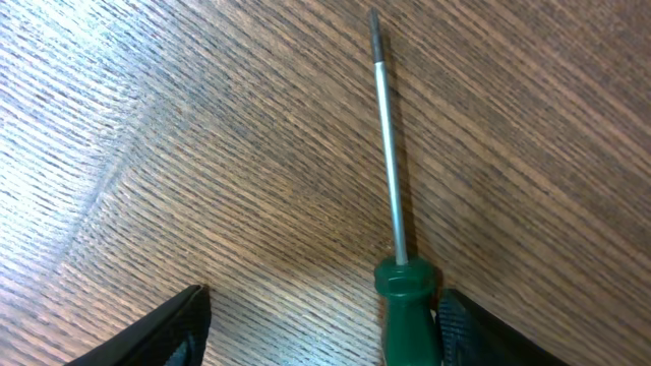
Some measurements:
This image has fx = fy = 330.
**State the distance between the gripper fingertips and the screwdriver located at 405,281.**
About 0.025 m.

